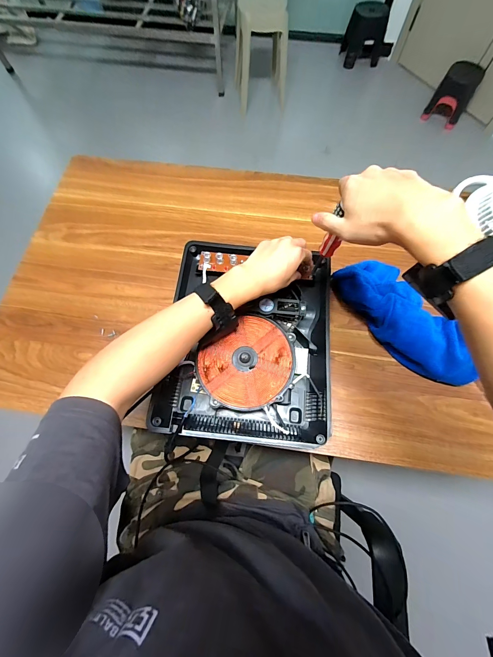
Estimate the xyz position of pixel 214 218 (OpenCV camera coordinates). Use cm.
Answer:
(-7.1, -24.3, 63.1)

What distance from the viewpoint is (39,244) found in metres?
0.60

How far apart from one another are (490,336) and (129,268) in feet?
1.88

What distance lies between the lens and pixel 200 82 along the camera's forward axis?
190.7cm

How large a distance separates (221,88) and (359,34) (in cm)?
101.3

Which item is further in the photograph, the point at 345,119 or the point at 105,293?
the point at 345,119

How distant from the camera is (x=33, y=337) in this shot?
0.54m

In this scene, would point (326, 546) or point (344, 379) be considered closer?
point (344, 379)

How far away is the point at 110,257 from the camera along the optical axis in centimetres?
59.2

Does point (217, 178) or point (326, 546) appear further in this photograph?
point (217, 178)

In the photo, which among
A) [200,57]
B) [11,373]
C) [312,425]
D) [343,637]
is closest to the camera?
[343,637]

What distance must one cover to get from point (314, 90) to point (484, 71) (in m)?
1.05

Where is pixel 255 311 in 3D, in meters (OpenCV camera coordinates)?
(0.015, -0.030, 0.503)

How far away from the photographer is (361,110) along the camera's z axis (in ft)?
6.61

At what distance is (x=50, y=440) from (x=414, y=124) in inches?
101.33

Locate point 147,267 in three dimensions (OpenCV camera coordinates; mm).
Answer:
(-201, -125, 584)

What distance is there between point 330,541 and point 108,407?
1.739 feet

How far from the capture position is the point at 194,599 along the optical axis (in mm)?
226

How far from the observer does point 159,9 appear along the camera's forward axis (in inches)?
69.69

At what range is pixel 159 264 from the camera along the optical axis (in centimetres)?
59.0

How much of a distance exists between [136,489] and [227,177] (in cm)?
72.0

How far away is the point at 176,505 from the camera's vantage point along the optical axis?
1.838ft

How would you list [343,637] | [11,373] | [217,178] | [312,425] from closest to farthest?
[343,637], [312,425], [11,373], [217,178]
